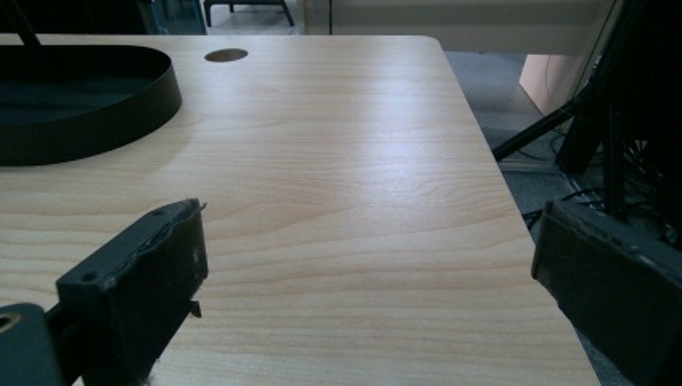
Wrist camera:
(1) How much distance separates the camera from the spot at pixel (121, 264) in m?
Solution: 0.060
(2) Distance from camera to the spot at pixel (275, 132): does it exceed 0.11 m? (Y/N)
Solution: Y
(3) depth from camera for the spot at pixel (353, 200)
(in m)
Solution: 0.196
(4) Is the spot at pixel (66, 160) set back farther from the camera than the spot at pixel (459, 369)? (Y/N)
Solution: Y
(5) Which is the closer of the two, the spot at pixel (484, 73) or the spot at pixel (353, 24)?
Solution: spot at pixel (353, 24)
